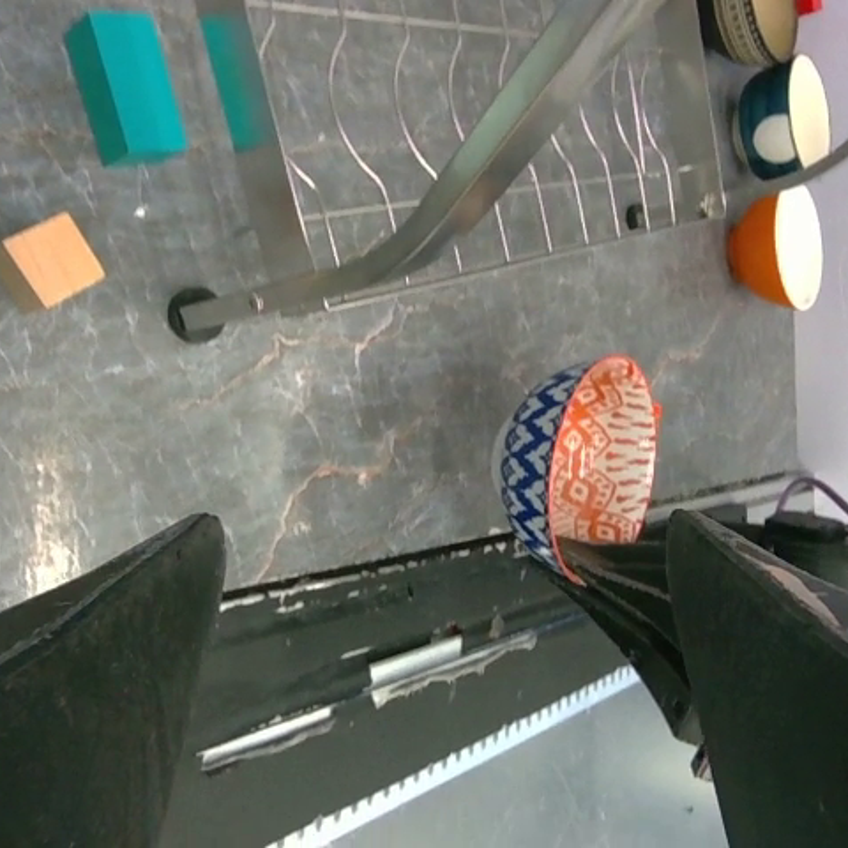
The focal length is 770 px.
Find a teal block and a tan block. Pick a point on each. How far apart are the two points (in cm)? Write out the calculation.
Teal block: at (113, 52), depth ≈ 27.6 cm
Tan block: at (41, 260), depth ≈ 25.7 cm
Offset across the image ≈ 8.2 cm
Depth offset = 27.6 − 25.7 = 1.9 cm
Straight-line distance = √(offset across the image² + depth offset²) = √(8.2² + 1.9²) = 8.4 cm
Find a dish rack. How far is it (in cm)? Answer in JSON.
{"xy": [416, 83], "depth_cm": 42.0}
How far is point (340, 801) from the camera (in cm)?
37.3
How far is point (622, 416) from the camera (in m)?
0.413
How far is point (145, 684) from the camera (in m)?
0.108
